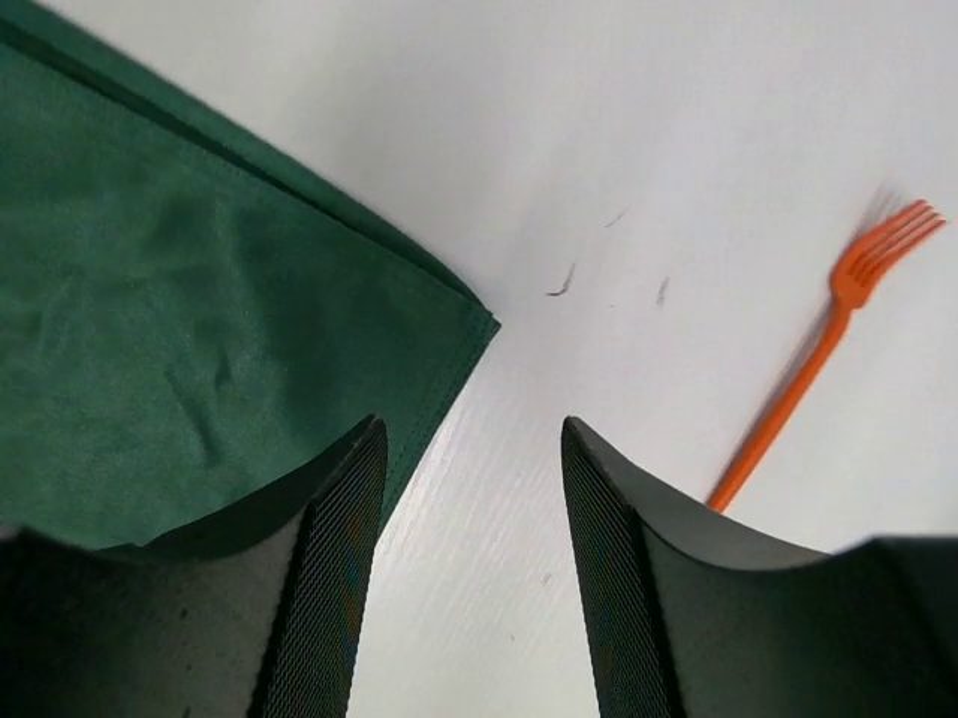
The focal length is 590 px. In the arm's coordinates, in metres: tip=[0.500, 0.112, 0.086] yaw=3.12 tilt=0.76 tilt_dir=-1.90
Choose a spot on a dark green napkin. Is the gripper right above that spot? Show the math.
Dark green napkin: pixel (211, 313)
Going straight down, the gripper lands at: (426, 382)
Error right in the image ≈ -0.069 m
Error up in the image ≈ 0.026 m
Image right, in the arm's axes = (cos(yaw), sin(yaw)) = (cos(3.12), sin(3.12)) = (-1.000, 0.022)
Image up, in the arm's axes = (-sin(yaw), cos(yaw)) = (-0.022, -1.000)
Move = error right × image right + error up × image up = -0.069 × (-1.000, 0.022) + 0.026 × (-0.022, -1.000) = (0.068, -0.028) m
New position = tip + move = (0.500, 0.112) + (0.068, -0.028) = (0.568, 0.084) m
Length of the move = √(0.068² + (-0.028)²) = 0.074 m
Lined up (within 0.02 m)? 0.074 ≥ 0.02, so no
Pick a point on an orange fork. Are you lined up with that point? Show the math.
Orange fork: pixel (879, 247)
Going straight down, the gripper lands at: (426, 382)
Error right in the image ≈ 0.191 m
Error up in the image ≈ 0.050 m
Image right, in the arm's axes = (cos(yaw), sin(yaw)) = (cos(3.12), sin(3.12)) = (-1.000, 0.022)
Image up, in the arm's axes = (-sin(yaw), cos(yaw)) = (-0.022, -1.000)
Move = error right × image right + error up × image up = 0.191 × (-1.000, 0.022) + 0.050 × (-0.022, -1.000) = (-0.192, -0.046) m
New position = tip + move = (0.500, 0.112) + (-0.192, -0.046) = (0.308, 0.066) m
Length of the move = √((-0.192)² + (-0.046)²) = 0.197 m
Lined up (within 0.02 m)? 0.197 ≥ 0.02, so no
